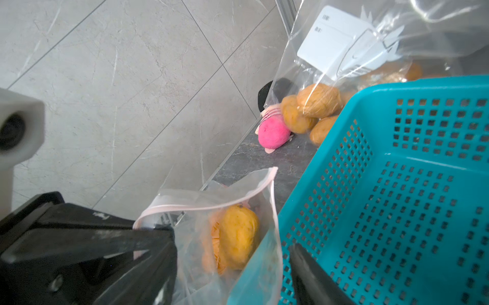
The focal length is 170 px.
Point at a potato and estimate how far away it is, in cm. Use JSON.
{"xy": [299, 123], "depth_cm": 33.2}
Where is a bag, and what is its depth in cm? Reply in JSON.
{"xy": [359, 43], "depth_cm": 22.9}
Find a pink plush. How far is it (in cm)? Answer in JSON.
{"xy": [274, 132], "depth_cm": 38.5}
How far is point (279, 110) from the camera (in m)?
0.386
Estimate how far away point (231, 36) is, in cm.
49.9
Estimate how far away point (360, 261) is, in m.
0.222
